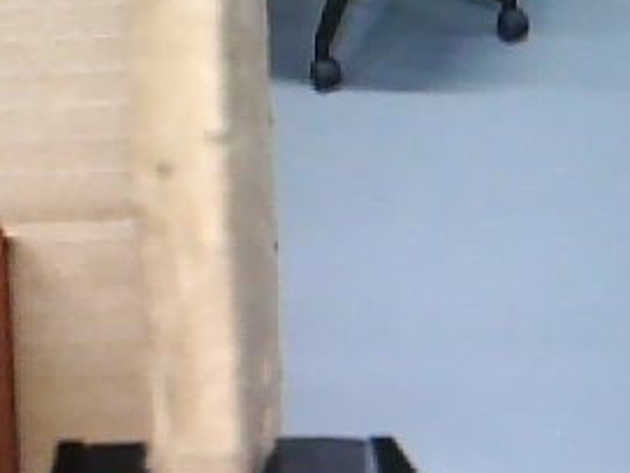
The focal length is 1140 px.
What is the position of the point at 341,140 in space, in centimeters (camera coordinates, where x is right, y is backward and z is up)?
(3.7, -159.3, 13.3)

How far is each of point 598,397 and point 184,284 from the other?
1.248 m

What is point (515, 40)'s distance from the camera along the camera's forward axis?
169.3cm

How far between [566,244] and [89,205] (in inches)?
46.34

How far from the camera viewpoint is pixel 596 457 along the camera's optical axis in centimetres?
123.4

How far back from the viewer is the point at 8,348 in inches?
10.84

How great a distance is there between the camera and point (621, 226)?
149.8 centimetres

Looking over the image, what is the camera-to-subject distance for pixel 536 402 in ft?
4.295

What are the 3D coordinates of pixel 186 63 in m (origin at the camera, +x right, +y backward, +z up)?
(-0.011, -0.096, 0.015)

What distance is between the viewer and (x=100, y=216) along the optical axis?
28.1cm

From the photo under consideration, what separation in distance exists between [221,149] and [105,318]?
7.69 inches

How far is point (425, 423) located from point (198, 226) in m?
1.255

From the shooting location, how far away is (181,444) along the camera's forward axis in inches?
3.63

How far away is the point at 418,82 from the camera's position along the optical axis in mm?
1648

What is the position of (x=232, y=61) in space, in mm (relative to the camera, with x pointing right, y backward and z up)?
(-7, -99, 15)

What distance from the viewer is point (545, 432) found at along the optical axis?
1.276m
